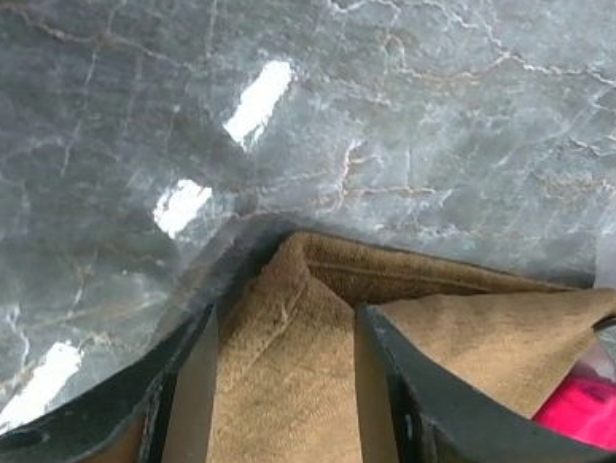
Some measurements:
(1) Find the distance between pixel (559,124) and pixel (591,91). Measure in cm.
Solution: 1.4 centimetres.
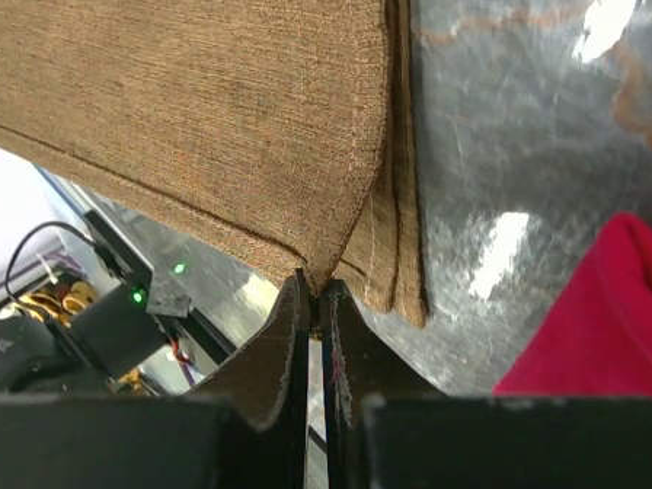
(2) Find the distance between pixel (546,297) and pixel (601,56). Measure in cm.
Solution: 6.1 centimetres.
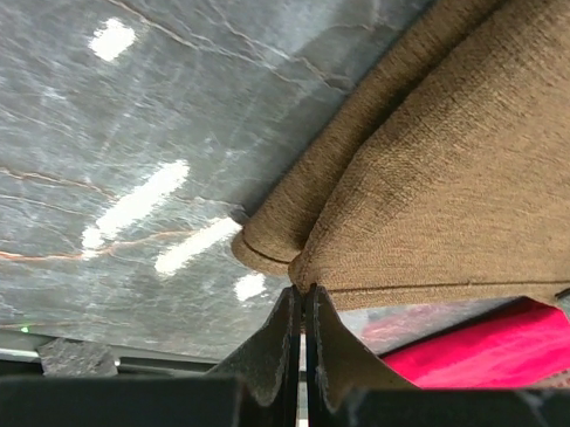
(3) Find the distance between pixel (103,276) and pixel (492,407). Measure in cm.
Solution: 17.9 centimetres.
